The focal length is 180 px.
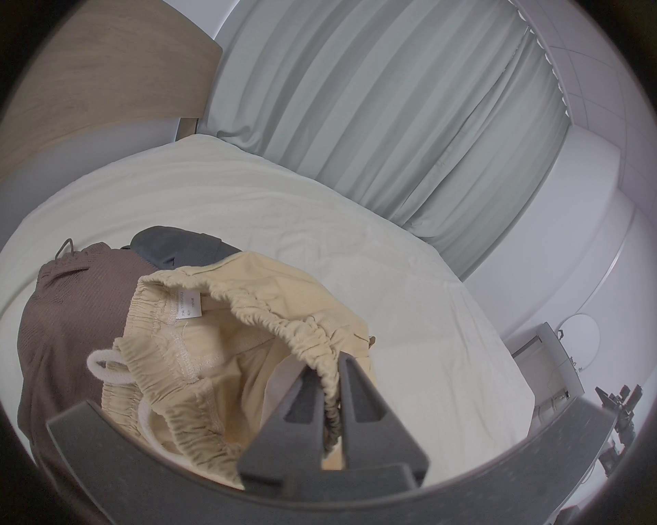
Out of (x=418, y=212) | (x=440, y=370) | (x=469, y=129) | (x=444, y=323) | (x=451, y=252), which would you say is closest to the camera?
(x=440, y=370)

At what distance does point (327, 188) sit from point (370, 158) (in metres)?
0.33

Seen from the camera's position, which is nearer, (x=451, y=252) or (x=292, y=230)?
(x=292, y=230)

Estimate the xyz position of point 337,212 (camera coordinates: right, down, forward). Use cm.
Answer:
(3.8, -21.8, 74.4)

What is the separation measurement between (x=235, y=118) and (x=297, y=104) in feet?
1.07

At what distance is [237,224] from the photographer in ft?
1.12

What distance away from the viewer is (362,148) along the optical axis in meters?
0.92

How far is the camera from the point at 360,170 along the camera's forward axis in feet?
3.35

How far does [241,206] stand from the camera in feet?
1.29

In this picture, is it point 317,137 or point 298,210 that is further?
point 317,137

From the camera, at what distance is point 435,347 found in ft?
1.22

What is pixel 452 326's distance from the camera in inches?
19.85

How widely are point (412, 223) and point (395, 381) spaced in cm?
131.0

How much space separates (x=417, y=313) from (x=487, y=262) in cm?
193.4

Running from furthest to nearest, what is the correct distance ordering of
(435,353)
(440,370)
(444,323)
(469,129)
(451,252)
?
(451,252) → (469,129) → (444,323) → (435,353) → (440,370)

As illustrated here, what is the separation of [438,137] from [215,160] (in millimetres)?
1279

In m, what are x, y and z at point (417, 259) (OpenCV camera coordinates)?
(0.456, -0.017, 0.855)

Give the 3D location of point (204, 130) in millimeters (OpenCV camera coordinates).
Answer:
(-638, -682, 657)

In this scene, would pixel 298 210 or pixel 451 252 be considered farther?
pixel 451 252

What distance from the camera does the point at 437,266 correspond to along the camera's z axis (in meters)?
1.01

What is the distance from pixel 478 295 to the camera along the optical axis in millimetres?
1617

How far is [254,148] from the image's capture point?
0.84 m

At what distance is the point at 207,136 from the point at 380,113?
0.93 metres
